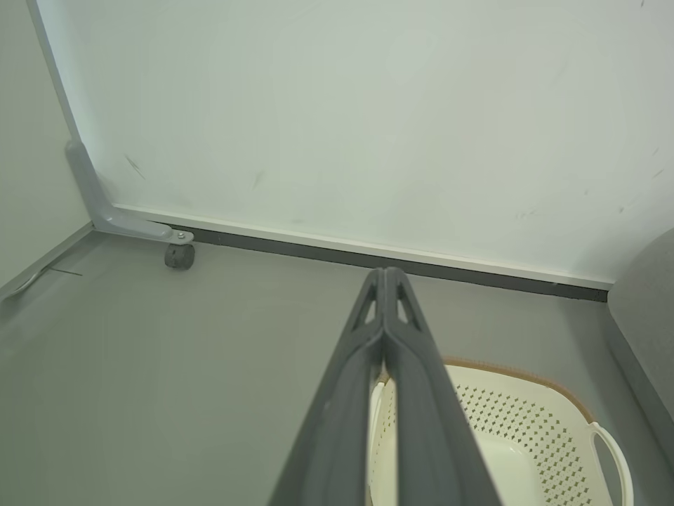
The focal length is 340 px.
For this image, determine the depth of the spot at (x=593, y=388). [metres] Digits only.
0.589

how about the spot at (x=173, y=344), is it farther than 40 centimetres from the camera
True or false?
True

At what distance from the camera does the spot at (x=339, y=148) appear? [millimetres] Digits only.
682

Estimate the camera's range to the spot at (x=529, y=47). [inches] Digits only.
20.6

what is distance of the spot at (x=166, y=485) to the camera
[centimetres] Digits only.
46.4

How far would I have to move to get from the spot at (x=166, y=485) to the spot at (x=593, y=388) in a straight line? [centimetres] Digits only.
75.0

